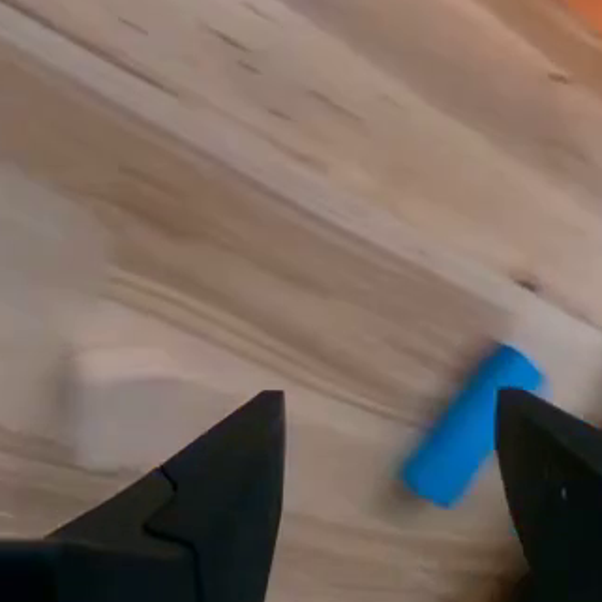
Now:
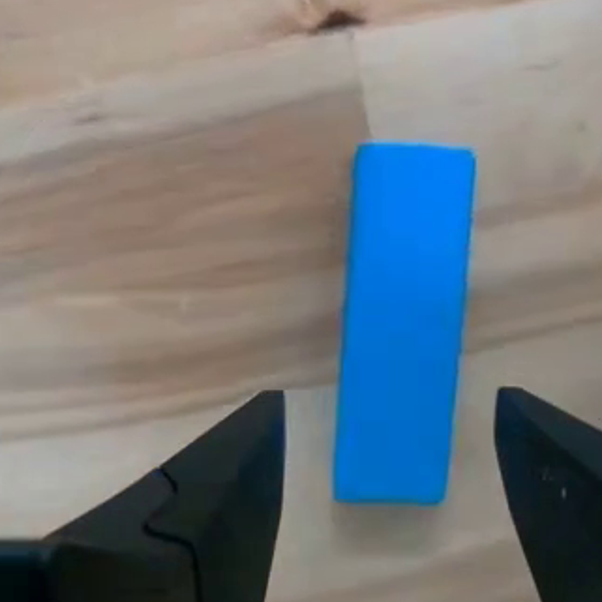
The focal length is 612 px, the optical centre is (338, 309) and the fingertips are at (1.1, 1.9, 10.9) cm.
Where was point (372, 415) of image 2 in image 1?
[445, 457]
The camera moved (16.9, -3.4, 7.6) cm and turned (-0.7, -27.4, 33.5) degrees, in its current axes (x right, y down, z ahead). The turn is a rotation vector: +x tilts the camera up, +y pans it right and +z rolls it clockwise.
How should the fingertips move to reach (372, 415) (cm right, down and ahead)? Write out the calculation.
Match in image 1: (445, 457)
Lens distortion: small
Corrected for the turn = (445, 457) rotated by (0.7, 27.4, -33.5) degrees = (874, 282)
Disparity in x = 874 − 372 = 502 px
Pixels from centre = 874 − 338 = 536 px
Depth = (focal length × move right − pixels from centre × move ahead) / disparity = (612 × 16.9 − 536 × 7.6) / 502 = (10342.8 − 4073.6) / 502 = 6269.2 / 502 = 12.5 cm
Right of the camera = (x − centre x) × depth / focal length = (372 − 338) × 12.5 / 612 = 0.7 cm
Down from the camera = (y − centre y) × depth / focal length = (415 − 309) × 12.5 / 612 = 2.2 cm
From the fingertips = (right, down, depth) − fingertips = (0.7, 2.2, 12.5) − (1.1, 1.9, 10.9) = (-0.4, 0.3, 1.6) cm
Between the fingers? maybe
